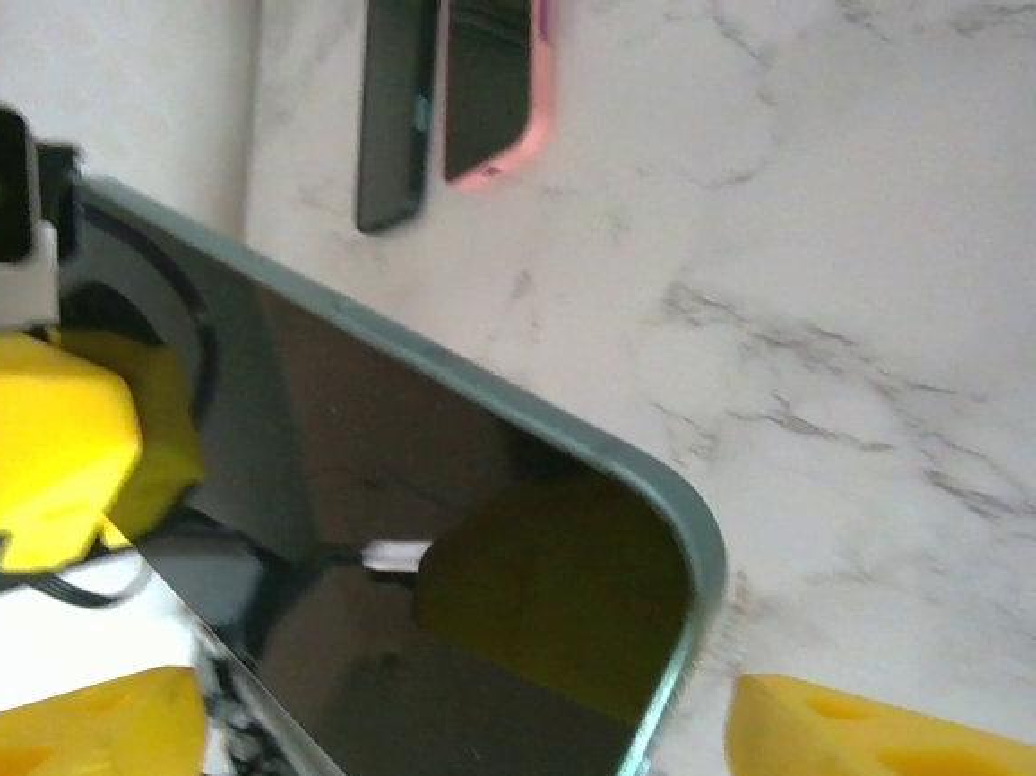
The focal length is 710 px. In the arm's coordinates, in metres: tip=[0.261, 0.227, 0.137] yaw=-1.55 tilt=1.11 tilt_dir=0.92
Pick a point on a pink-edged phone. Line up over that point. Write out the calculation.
Pink-edged phone: pixel (500, 40)
Where the gripper would land: (466, 708)
Offset right in the image ≈ -0.138 m, ignoring height (the point only appears right of the landing spot because of the viewpoint)
Offset up in the image ≈ 0.236 m
Image right, in the arm's axes = (cos(yaw), sin(yaw)) = (cos(-1.55), sin(-1.55)) = (0.021, -1.000)
Image up, in the arm's axes = (-sin(yaw), cos(yaw)) = (1.000, 0.021)
Move = offset right * image right + offset up * image up = -0.138 * (0.021, -1.000) + 0.236 * (1.000, 0.021) = (0.233, 0.143) m
Target = tip + move = (0.261, 0.227) + (0.233, 0.143) = (0.494, 0.370) m
Length of the move = sqrt(0.233^2 + 0.143^2) = 0.273 m
Already lined up (within 0.02 m)? 0.273 >= 0.02, so no
